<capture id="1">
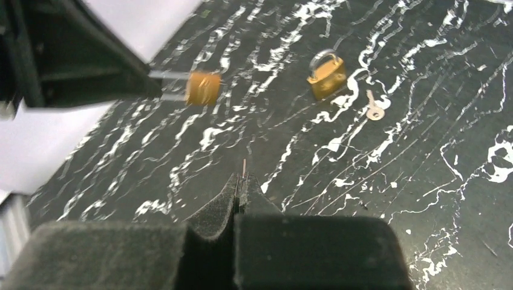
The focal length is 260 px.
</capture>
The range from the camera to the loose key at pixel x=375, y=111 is 318 millimetres.
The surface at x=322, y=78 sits 321 millimetres from the camera.
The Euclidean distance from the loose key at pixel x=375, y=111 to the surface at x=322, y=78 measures 76 millimetres.
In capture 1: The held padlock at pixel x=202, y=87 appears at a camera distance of 226 millimetres.
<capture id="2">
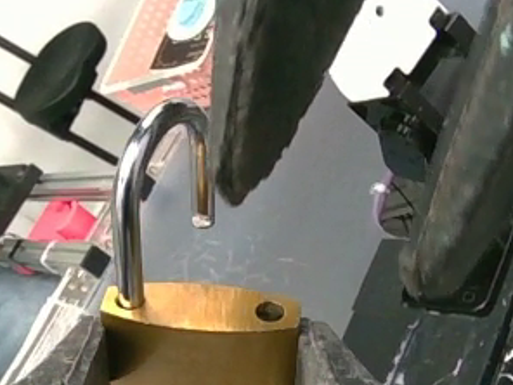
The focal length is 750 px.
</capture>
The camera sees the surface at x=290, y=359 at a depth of 141 millimetres.
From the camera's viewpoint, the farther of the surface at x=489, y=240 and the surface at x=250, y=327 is the surface at x=250, y=327.
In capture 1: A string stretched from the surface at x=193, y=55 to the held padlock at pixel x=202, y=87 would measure 302 millimetres.
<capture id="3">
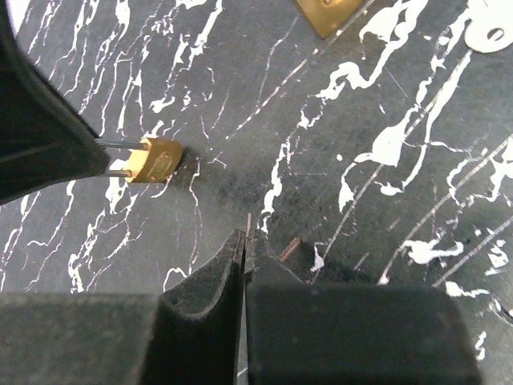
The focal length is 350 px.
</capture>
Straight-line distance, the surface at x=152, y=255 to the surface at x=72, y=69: 199 millimetres.
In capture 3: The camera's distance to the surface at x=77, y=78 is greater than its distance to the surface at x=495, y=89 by 167 millimetres.
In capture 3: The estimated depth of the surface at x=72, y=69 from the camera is 312 millimetres.
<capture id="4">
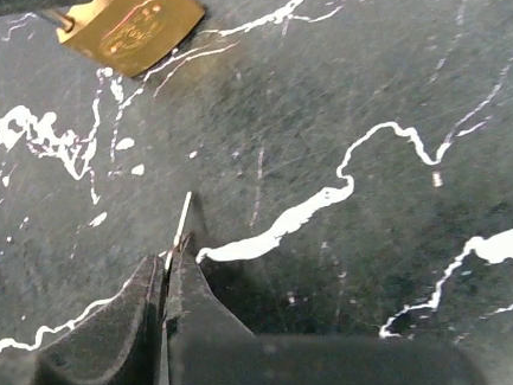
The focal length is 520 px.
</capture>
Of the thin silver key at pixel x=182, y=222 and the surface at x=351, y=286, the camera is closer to the surface at x=351, y=286.
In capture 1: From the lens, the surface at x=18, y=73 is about 148 millimetres away.
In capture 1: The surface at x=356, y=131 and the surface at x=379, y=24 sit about 167 millimetres from each other.
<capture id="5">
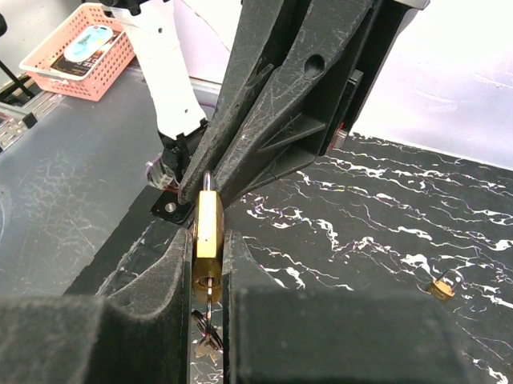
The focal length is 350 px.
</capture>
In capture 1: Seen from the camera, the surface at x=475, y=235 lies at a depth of 239 millimetres.
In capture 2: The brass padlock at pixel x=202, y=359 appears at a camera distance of 139 millimetres.
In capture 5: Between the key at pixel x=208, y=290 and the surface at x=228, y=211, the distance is 504 millimetres.
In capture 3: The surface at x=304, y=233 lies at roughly 172 millimetres from the camera.
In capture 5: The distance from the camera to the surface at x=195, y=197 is 160 millimetres.
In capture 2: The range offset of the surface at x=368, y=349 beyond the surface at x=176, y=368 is 395 millimetres.
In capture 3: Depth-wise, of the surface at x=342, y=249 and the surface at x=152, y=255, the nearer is the surface at x=342, y=249.
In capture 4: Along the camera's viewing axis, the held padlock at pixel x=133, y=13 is 154 millimetres out.
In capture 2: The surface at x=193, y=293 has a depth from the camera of 145 millimetres.
